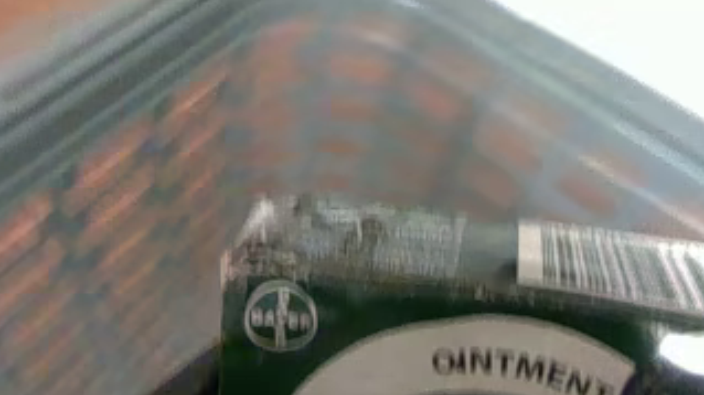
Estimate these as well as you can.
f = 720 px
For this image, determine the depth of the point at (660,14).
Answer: Close to 51.2 cm.
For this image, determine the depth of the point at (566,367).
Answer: Close to 7.0 cm.
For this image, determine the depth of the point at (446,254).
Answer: Close to 7.6 cm.
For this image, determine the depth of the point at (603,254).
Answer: Close to 7.7 cm.
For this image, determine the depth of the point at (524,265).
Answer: Close to 7.4 cm.
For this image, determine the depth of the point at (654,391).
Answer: Close to 6.8 cm.
